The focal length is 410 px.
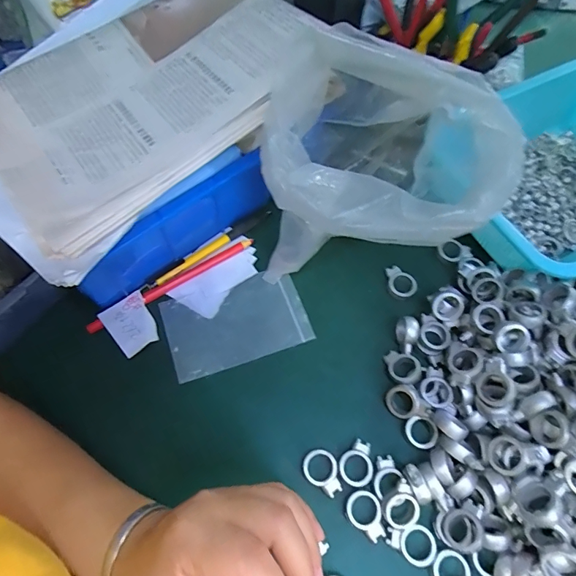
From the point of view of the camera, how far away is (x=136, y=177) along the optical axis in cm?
30.2

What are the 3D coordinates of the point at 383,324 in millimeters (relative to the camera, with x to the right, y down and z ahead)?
(87, 34, 370)

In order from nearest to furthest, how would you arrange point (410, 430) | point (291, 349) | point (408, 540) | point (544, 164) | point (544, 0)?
point (408, 540) → point (410, 430) → point (291, 349) → point (544, 164) → point (544, 0)

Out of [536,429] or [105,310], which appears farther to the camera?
[105,310]

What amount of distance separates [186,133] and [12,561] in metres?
0.281

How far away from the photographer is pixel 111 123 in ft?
1.123

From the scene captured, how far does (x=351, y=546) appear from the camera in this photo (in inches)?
11.58

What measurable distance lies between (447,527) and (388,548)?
0.045m

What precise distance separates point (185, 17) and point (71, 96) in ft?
0.437

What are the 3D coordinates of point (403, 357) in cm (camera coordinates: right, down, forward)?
(10.0, 6.0, 35.0)

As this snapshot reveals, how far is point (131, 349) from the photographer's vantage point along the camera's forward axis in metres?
0.346

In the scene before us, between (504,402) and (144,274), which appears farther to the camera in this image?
(144,274)

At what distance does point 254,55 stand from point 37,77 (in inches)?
8.40

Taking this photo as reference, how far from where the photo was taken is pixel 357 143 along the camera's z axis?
39.2 cm

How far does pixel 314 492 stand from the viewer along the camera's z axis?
30.7 centimetres

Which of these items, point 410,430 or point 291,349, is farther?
point 291,349

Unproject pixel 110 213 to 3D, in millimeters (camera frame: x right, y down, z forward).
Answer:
(-128, -54, 290)

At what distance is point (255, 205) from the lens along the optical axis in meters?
0.404

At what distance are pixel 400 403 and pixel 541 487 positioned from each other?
106 mm

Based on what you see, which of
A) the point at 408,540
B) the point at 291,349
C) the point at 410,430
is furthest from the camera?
the point at 291,349

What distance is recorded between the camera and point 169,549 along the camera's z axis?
0.199 meters

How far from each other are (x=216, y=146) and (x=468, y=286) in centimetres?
25.5

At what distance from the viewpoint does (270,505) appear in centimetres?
21.5
